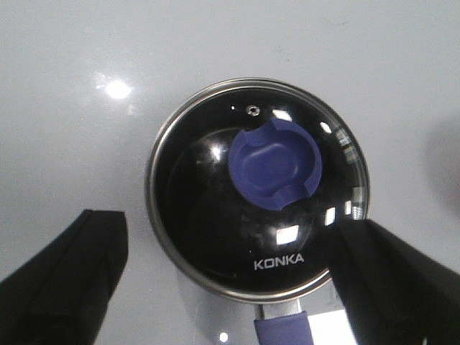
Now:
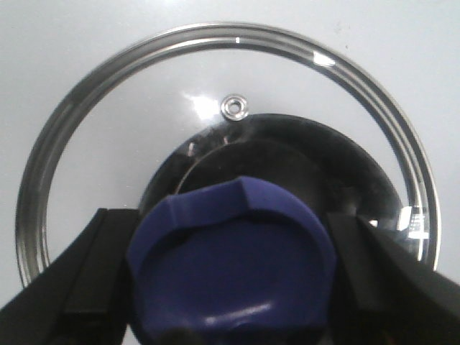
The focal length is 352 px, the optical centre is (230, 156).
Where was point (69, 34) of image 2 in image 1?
[68, 64]
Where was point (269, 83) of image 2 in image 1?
hidden
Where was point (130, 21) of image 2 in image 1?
[117, 51]
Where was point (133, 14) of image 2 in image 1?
[119, 46]
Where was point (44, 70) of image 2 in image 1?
[48, 91]
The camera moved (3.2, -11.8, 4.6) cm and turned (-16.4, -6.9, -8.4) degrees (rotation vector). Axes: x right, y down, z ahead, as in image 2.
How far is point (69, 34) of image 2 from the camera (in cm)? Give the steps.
Match in image 1: (68, 64)
Lens distortion: small
Corrected for the turn = (68, 64) rotated by (16.4, 6.9, 8.4) degrees = (123, -71)
Shift in y = -71 − 34 = -105 px
Pixels from centre = -71 − 156 = -227 px
Depth = (focal length × move down − pixels from centre × move ahead) / shift = (352 × (-11.8) − (-227) × 4.6) / (-105) = (-4153.6 − (-1044.2)) / (-105) = -3109.4 / (-105) = 29.6 cm
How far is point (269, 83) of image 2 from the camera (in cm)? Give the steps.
Match in image 1: hidden, so can't triangulate
Estimated depth ≈ 28.2 cm
